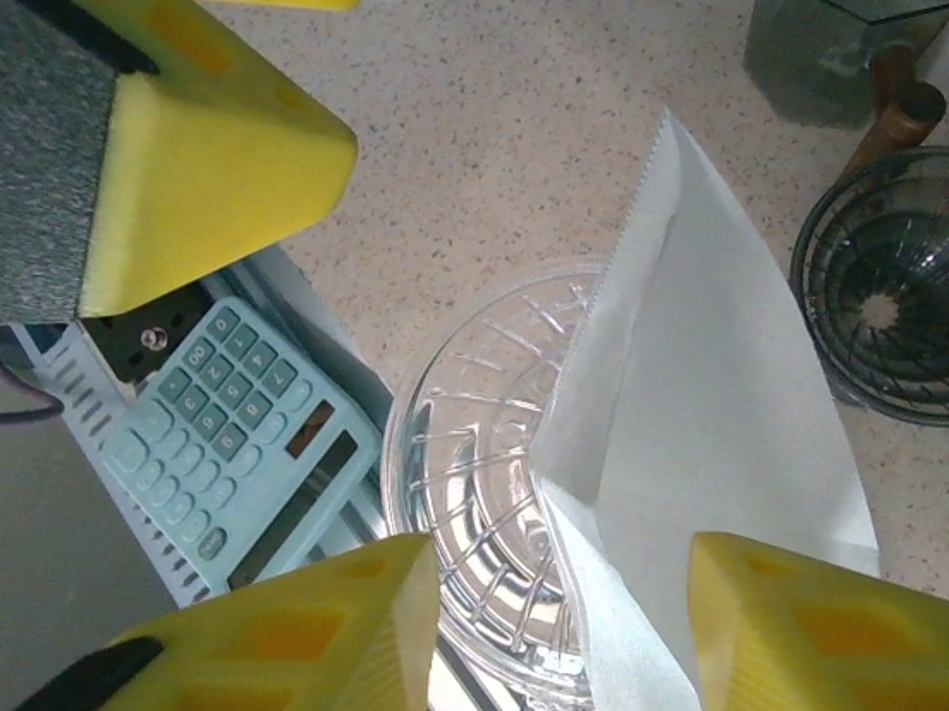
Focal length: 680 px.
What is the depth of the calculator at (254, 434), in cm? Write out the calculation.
Real size ≈ 11.8 cm
Edge pixels: (165, 533), (316, 368)
Size in pixels = √((316 − 165)² + (533 − 368)²) = 224 px
Distance from the camera = focal length × real size ÷ size in pixels = 680 × 11.8 ÷ 224 = 35.8 cm
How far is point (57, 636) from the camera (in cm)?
39.2
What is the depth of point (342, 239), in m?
0.39
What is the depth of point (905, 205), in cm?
27.5
